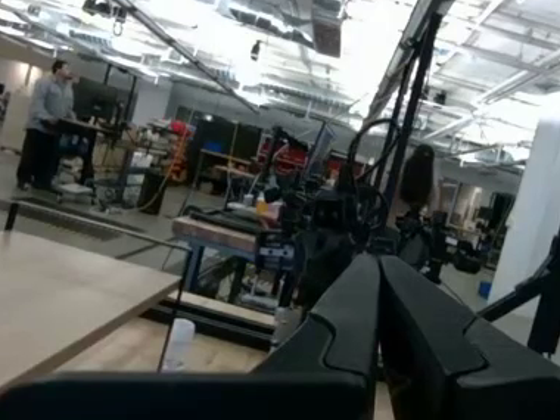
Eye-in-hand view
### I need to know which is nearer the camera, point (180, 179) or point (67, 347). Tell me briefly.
From the camera's viewpoint, the closer of point (180, 179) and point (67, 347) is point (67, 347).

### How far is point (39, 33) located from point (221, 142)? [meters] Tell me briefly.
Point (221, 142) lies at a distance from point (39, 33) of about 2.22 m.

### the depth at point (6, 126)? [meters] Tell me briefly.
Point (6, 126) sits 5.21 m from the camera.

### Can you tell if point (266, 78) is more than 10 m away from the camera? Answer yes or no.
No

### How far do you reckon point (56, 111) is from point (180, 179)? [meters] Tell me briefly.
From point (56, 111) to point (180, 179) it is 1.34 m.

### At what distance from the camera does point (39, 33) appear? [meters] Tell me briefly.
Measured from the camera, point (39, 33) is 5.24 m away.

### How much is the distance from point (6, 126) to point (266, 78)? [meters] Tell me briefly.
The estimated distance from point (266, 78) to point (6, 126) is 2.68 m.

